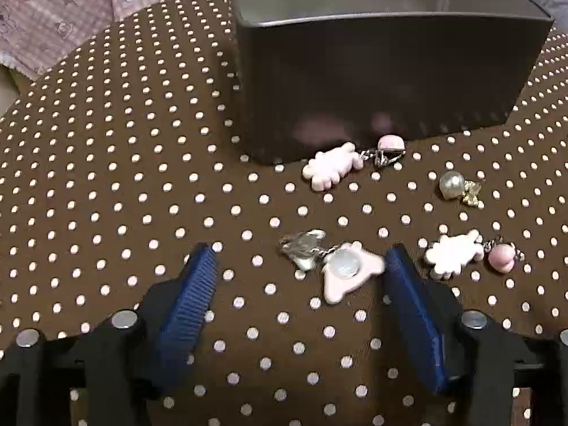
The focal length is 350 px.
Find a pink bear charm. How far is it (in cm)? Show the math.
Location: (333, 165)
Opposite edges: (309, 181), (354, 149)
Size in the image = √((354 − 309)² + (181 − 149)²) = 55 px
True size ≈ 2.4 cm
Distance = focal length × true size ÷ size in the image = 350 × 2.4 ÷ 55 = 15.3 cm
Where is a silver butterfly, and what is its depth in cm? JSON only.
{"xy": [305, 247], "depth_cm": 12.4}
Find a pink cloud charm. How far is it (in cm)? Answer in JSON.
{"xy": [456, 254], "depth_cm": 11.9}
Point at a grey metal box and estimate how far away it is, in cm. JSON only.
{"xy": [383, 86], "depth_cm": 13.1}
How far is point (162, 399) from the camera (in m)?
0.090
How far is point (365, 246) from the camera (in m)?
0.129
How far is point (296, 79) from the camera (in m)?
0.119
